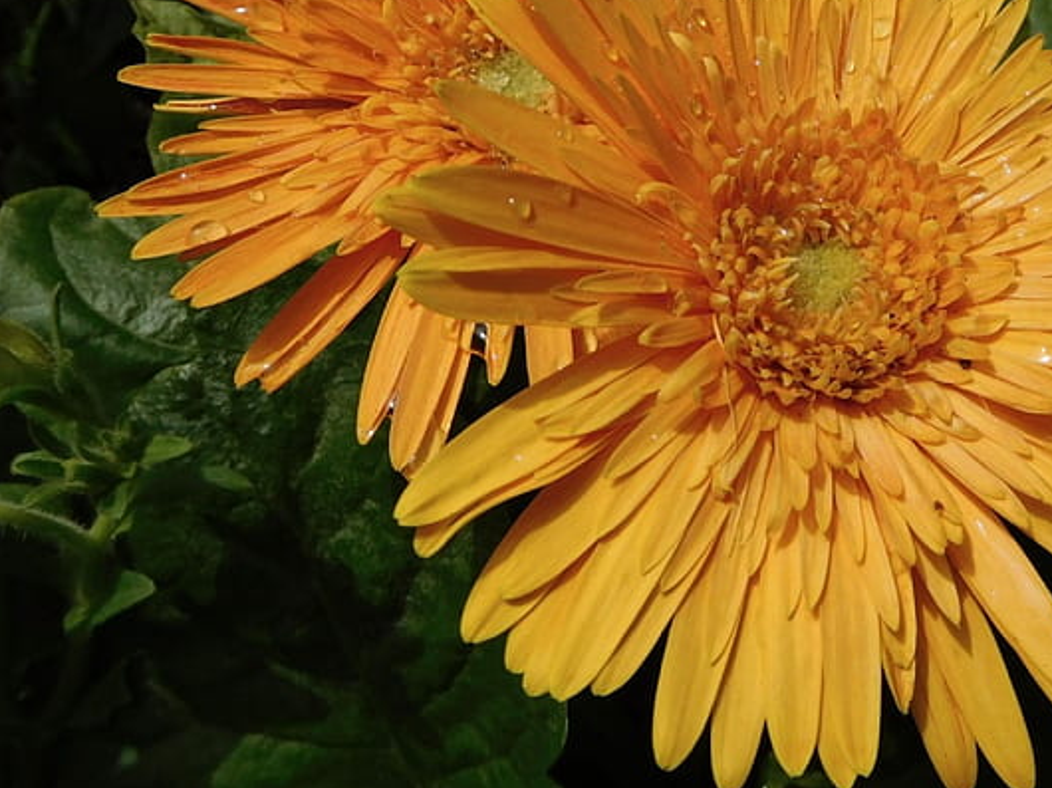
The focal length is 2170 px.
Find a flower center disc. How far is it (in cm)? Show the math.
Location: (832, 261)
Edge pixels: (814, 397), (846, 116)
Size in the image = √((846 − 814)² + (397 − 116)²) = 283 px
Physical size ≈ 2.9 cm
Depth = focal length × physical size ÷ size in the image = 2170 × 2.9 ÷ 283 = 22.2 cm
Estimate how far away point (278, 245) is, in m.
0.217
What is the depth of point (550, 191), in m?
0.199
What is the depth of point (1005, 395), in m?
0.211
